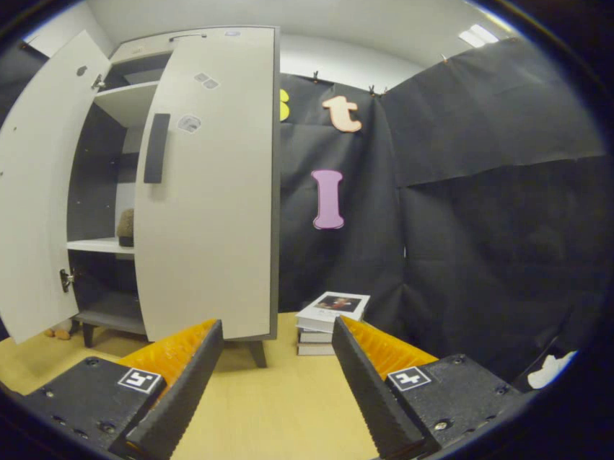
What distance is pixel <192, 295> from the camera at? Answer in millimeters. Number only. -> 358
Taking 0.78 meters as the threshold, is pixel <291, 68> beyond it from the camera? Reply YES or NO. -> YES
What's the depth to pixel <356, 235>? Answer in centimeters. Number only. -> 106.5
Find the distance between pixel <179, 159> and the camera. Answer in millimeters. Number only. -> 340
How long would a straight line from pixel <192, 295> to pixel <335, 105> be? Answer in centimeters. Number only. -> 116.1
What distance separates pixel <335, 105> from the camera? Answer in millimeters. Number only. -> 1037
